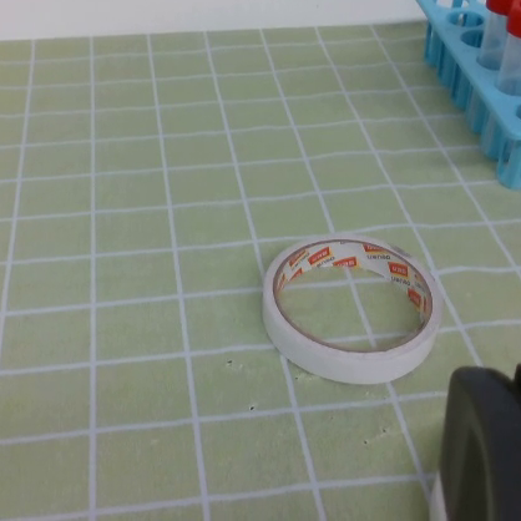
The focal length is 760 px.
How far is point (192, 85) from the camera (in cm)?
64.6
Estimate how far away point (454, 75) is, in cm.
62.2
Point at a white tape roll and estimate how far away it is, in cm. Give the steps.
Position in the image: (332, 362)
Opposite edges: (263, 293), (439, 325)
Size in pixels = √((439 − 263)² + (325 − 293)²) = 179 px
Real size ≈ 9.6 cm
Distance from the camera = focal length × real size / size in pixels = 760 × 9.6 / 179 = 40.8 cm
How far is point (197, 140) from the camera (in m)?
0.58
